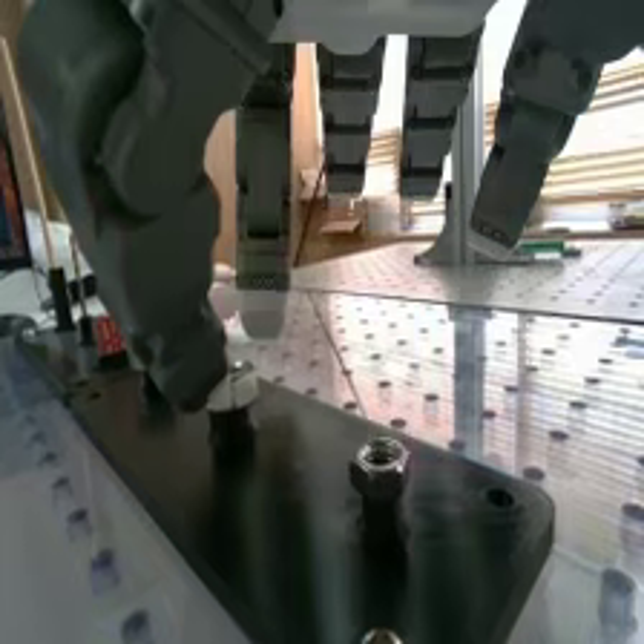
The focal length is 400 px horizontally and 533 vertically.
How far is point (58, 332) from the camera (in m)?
0.32
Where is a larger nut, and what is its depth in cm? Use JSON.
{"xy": [380, 467], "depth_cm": 8.9}
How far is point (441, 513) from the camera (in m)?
0.10
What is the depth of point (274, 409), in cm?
15.8
